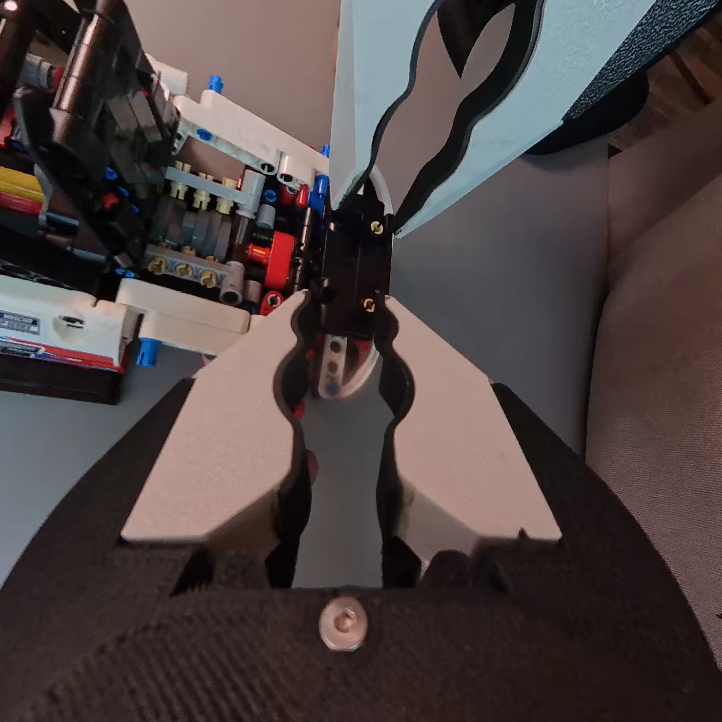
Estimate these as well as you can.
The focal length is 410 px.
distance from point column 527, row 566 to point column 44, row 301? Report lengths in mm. 123
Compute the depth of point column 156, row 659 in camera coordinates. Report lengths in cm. 4.8
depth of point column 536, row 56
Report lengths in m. 0.105
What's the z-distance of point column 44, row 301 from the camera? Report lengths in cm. 10.4
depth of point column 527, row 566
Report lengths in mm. 63
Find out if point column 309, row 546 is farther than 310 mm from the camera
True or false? false
